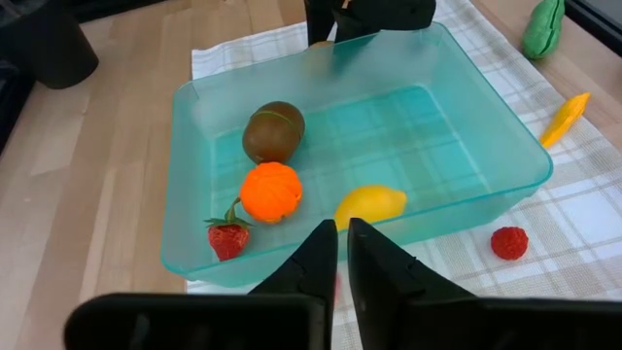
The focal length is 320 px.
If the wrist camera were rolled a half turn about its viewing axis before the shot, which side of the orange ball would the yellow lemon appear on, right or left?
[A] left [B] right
A
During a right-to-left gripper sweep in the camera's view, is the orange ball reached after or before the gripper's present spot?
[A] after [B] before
A
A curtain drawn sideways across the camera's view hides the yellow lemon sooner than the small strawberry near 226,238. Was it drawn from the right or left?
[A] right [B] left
A
